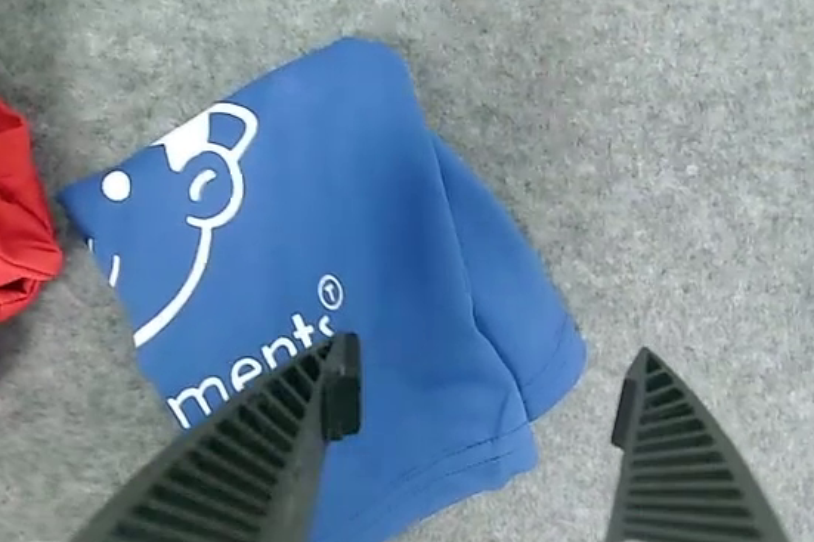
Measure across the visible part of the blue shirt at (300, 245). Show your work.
Actual size ≈ 16.8 cm
Edges: (219, 103), (448, 504)
Size in the image = √((448 - 219)² + (504 - 103)²) = 462 px
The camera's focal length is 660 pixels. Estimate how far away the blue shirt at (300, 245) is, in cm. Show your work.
Distance from the camera = focal length × actual size / size in the image = 660 × 16.8 / 462 = 24.0 cm
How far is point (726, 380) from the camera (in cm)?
32.5
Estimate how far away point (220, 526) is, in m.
0.085
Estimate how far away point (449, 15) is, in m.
0.295
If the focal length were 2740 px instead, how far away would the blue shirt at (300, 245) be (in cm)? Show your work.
Distance from the camera = focal length × actual size / size in the image = 2740 × 16.8 / 462 = 99.6 cm
